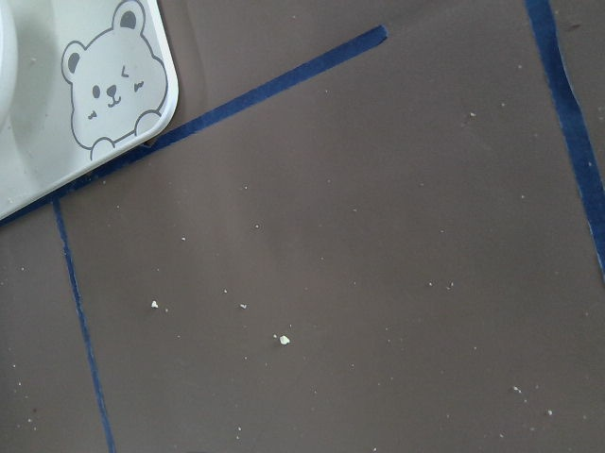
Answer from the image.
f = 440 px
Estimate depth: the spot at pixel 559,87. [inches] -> 8.2 inches
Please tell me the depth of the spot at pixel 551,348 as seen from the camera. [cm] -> 21.8 centimeters
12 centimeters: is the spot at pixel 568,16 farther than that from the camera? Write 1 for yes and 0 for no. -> 1
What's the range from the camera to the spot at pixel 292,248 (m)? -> 0.285 meters
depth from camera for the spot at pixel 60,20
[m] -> 0.372 meters
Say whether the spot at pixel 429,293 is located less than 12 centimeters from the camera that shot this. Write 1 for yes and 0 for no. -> 0
